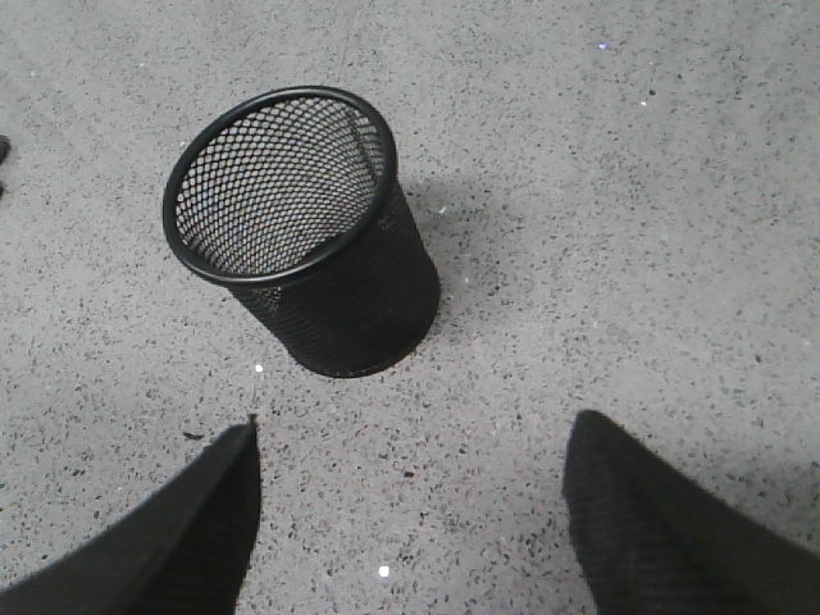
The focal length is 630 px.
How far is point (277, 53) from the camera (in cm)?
40.7
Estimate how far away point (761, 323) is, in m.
0.25
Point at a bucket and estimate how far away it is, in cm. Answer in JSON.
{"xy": [308, 237], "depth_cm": 31.2}
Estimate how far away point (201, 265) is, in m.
0.21
